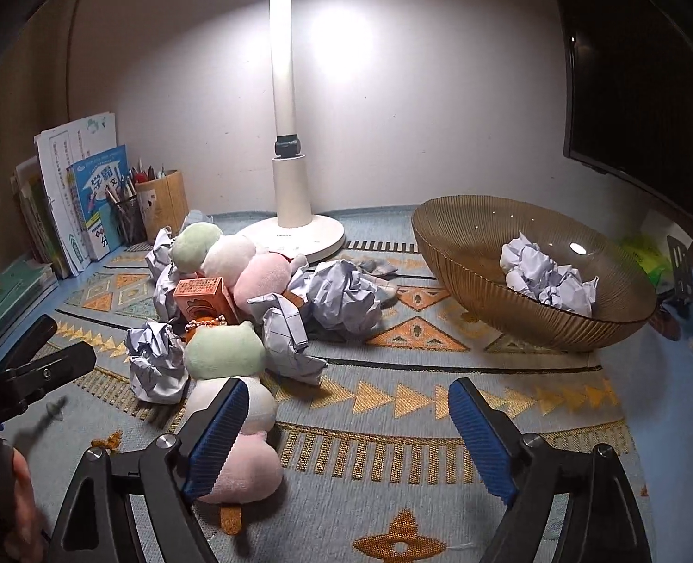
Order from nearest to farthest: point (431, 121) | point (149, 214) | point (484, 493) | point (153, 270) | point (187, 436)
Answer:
point (187, 436) → point (484, 493) → point (153, 270) → point (431, 121) → point (149, 214)

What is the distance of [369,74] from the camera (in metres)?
0.33

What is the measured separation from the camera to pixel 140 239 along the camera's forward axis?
453 mm

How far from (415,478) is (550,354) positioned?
160mm

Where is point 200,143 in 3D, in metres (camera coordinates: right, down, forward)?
(-0.258, -0.251, 0.417)

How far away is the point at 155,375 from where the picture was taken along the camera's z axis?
150mm

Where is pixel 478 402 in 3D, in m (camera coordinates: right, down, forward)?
(0.046, 0.041, 0.084)

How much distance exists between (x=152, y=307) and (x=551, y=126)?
23.49 inches

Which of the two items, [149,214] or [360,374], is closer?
[360,374]

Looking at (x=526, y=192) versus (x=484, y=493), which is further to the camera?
(x=526, y=192)

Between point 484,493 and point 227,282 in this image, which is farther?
point 227,282

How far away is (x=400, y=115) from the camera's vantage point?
0.36 metres

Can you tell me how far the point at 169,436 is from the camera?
0.204 feet

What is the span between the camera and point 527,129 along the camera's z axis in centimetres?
32.1

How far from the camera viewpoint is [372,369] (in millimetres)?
194

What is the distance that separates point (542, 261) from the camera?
0.707 ft

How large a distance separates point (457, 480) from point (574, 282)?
7.76 inches

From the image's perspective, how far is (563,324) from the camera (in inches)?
5.29

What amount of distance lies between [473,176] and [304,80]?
29.0 cm

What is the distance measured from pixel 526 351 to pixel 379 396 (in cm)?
13.2

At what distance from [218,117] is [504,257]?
477 millimetres

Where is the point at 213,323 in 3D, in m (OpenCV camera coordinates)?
(-0.094, 0.028, 0.185)

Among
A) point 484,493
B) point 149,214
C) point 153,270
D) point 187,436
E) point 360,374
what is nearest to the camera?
point 187,436
